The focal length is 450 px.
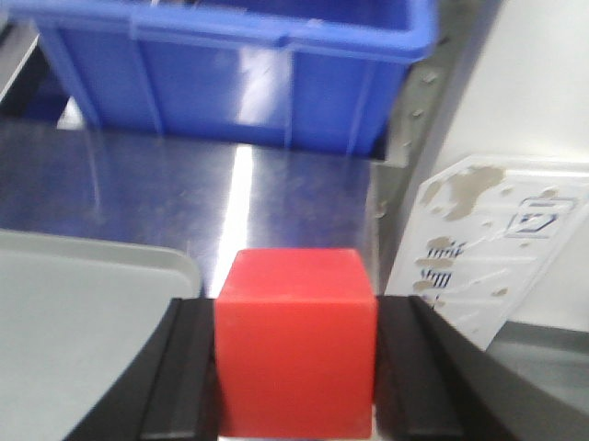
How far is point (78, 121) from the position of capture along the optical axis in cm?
48.6

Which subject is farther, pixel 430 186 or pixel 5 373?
pixel 430 186

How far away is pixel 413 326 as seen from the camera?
9.6cm

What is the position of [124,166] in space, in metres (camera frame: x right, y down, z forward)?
(-0.160, -0.036, 0.432)

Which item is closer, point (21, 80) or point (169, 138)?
point (169, 138)

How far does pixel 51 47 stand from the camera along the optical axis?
1.297 ft

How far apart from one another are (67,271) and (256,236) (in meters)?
0.147

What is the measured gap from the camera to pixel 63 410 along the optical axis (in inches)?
11.22

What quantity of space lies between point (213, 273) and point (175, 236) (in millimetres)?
50

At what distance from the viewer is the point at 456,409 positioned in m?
0.075

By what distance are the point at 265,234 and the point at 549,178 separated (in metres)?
0.548

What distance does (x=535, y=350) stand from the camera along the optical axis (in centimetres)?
118.4

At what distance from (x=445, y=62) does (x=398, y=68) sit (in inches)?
7.00

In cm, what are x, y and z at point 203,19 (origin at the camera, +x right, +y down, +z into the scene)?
(-6.9, -14.3, 35.3)

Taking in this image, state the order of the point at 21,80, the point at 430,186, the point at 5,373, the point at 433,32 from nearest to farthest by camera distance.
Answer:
1. the point at 5,373
2. the point at 433,32
3. the point at 21,80
4. the point at 430,186

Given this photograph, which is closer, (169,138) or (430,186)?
(169,138)

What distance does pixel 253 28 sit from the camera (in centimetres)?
34.9

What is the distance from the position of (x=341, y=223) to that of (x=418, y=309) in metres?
0.306

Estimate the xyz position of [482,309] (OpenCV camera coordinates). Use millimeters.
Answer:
(418, 233, 1018)

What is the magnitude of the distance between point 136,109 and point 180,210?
0.397ft

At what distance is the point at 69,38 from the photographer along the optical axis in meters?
0.383

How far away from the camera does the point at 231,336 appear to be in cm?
9.3

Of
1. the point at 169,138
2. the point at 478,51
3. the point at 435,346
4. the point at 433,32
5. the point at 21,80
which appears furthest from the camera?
the point at 478,51
